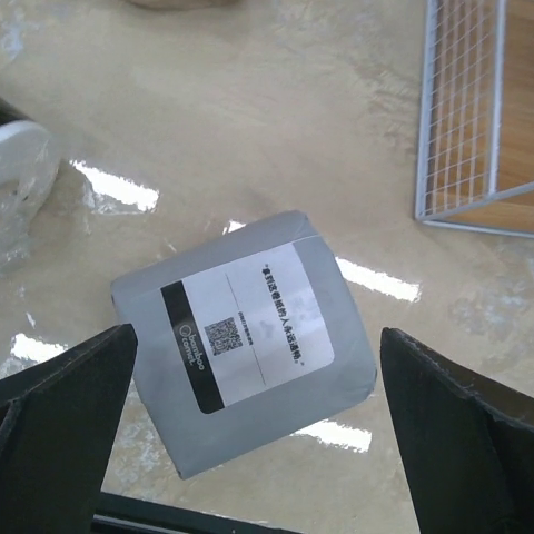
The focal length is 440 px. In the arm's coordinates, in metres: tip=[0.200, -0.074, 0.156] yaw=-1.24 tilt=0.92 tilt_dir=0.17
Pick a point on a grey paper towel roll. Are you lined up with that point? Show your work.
Grey paper towel roll: at (245, 350)
Where the gripper would land if lowered straight down: (237, 331)
Gap right in the image: about 0.004 m
Gap up in the image: about -0.009 m
Image right, in the arm's axes = (cos(yaw), sin(yaw)) = (cos(-1.24), sin(-1.24)) = (0.325, -0.946)
Image up, in the arm's axes = (-sin(yaw), cos(yaw)) = (0.946, 0.325)
Move = gap right * image right + gap up * image up = 0.004 * (0.325, -0.946) + (-0.009) * (0.946, 0.325) = (-0.007, -0.007) m
Goal = tip + move = (0.200, -0.074) + (-0.007, -0.007) = (0.193, -0.081) m
Distance to move = sqrt((-0.007)^2 + (-0.007)^2) = 0.010 m
Lined up (within 0.02 m)? 0.010 < 0.02, so yes
